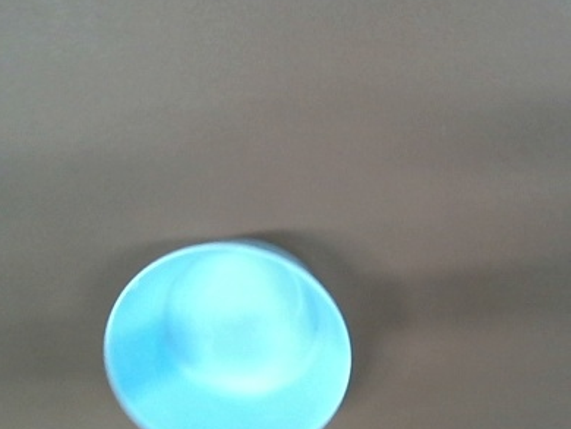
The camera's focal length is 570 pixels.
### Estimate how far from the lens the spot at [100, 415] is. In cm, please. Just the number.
34.1

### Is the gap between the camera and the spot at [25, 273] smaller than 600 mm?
yes

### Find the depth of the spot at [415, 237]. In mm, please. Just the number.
301

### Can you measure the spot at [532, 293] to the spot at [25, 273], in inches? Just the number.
11.0

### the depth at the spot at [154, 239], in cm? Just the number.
31.1

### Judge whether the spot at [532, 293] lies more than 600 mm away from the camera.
no

